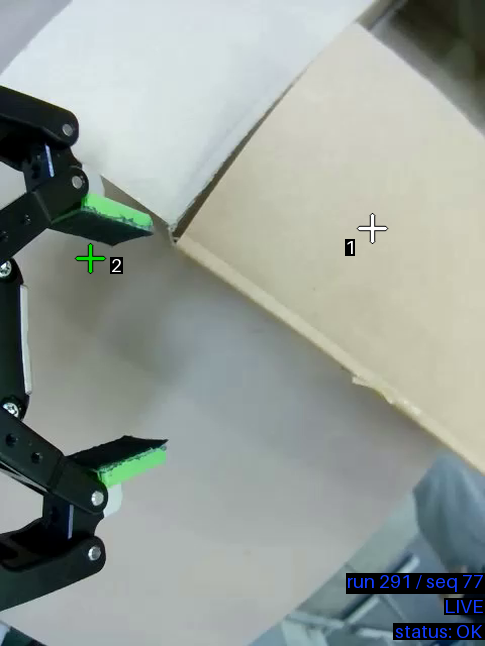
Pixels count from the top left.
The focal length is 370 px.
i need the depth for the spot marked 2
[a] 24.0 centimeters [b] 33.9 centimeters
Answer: a
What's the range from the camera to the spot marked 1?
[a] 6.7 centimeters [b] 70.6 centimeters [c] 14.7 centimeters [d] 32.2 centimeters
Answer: c
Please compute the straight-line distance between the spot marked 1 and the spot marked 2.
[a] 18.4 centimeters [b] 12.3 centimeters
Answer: a
